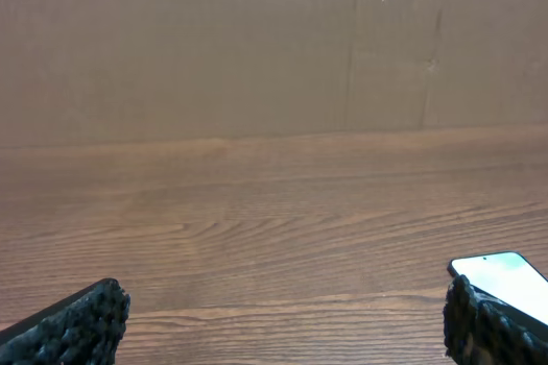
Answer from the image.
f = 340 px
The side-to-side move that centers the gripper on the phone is 19.9 centimeters right.
